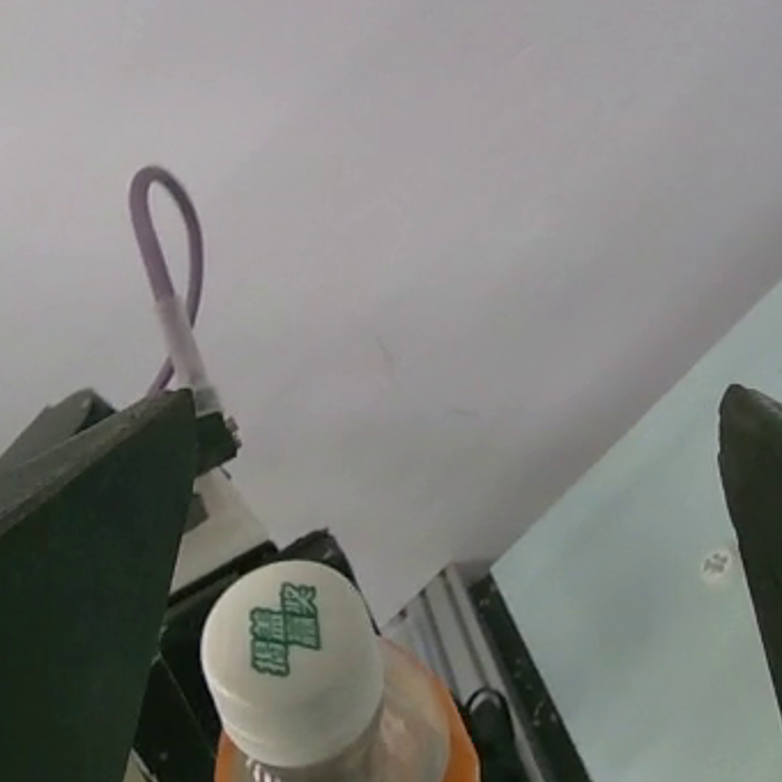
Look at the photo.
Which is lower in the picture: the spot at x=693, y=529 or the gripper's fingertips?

The spot at x=693, y=529.

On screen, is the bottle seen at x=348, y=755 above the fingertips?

No.

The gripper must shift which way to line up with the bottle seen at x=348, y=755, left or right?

Left.

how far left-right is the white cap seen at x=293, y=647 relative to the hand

2.8 cm to the left.

